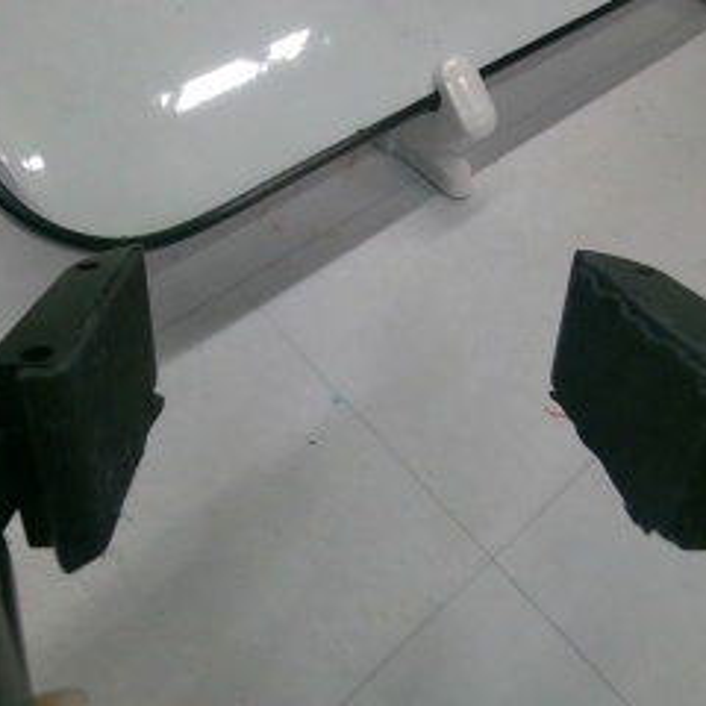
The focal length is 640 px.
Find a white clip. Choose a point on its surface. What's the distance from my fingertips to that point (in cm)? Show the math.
Where the fingertips would meet: pixel (346, 325), depth ≈ 10.8 cm
White clip: pixel (436, 136), depth ≈ 17.9 cm
Ahead = object depth − fingertip depth = 17.9 − 10.8 = 7.1 cm
Right of the fingertips ≈ 2.9 cm
Down from the fingertips ≈ -5.6 cm
Total distance = √(ahead² + right² + down²) = √(7.1² + 2.9² + (-5.6)²) = 9.5 cm
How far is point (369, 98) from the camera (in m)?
0.161
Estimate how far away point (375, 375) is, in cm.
15.9
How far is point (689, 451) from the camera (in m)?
0.077
